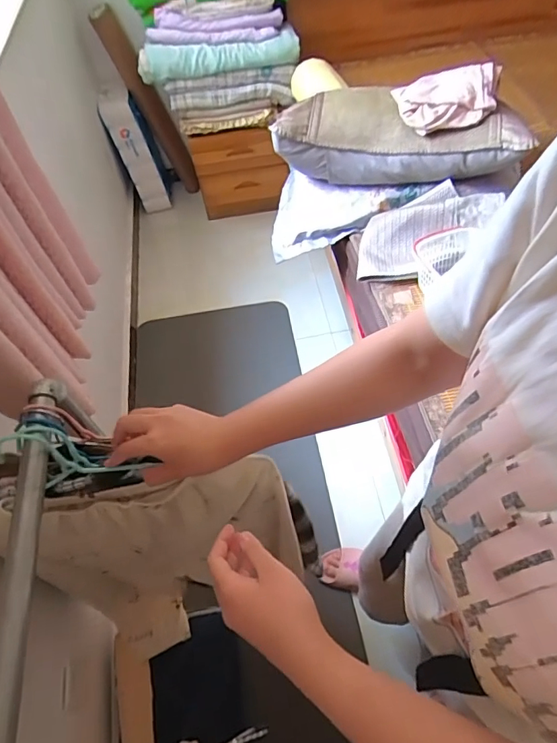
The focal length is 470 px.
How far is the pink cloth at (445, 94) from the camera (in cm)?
116.8
